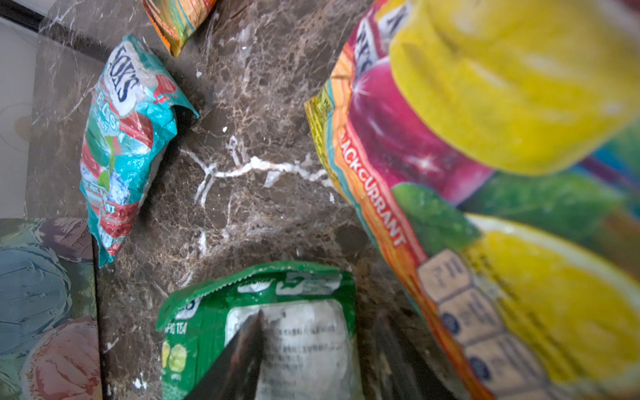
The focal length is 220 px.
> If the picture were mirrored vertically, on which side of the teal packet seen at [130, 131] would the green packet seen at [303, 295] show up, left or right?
right
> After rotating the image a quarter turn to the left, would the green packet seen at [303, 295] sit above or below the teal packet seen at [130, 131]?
above
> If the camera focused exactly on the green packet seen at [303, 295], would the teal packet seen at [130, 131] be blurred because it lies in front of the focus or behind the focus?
behind the focus
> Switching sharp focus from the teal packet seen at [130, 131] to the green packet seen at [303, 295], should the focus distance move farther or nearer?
nearer
